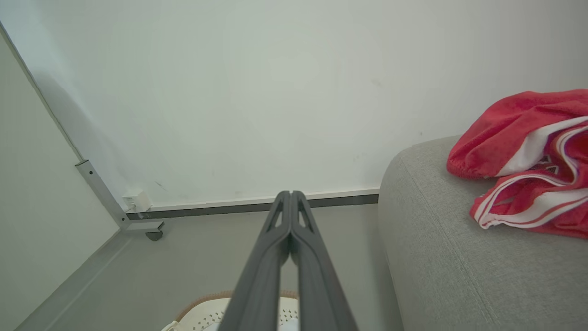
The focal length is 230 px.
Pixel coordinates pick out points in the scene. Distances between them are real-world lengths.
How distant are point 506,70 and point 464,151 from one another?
0.492m

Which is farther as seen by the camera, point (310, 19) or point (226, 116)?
point (226, 116)

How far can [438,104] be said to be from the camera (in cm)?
63.1

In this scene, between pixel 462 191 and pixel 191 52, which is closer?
pixel 462 191

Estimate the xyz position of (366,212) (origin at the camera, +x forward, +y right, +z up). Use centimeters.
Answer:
(80.9, 26.7, -10.5)

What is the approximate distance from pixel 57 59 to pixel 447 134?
1.316m

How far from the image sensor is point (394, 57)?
58.8 cm

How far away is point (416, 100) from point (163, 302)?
3.139ft

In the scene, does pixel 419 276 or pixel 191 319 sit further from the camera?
pixel 191 319

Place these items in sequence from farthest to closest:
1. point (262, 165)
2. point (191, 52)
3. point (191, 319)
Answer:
point (262, 165) > point (191, 52) > point (191, 319)

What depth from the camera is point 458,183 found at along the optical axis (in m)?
0.316

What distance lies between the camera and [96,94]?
784 mm

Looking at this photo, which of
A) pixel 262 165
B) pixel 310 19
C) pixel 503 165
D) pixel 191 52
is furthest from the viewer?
pixel 262 165

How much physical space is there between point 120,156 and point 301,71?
0.809 meters

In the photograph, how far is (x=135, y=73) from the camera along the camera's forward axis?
0.723 metres

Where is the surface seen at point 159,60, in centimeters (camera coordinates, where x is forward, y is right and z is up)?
(68.9, -41.3, 38.2)

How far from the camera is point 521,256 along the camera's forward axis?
0.675ft

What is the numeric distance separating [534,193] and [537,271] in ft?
0.242

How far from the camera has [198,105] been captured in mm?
748

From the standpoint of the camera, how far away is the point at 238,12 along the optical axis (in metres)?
0.590

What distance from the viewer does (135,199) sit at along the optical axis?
97.3 centimetres

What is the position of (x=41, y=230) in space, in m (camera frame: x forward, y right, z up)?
(0.652, -0.769, -0.147)

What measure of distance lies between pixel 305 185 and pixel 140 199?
2.406 ft
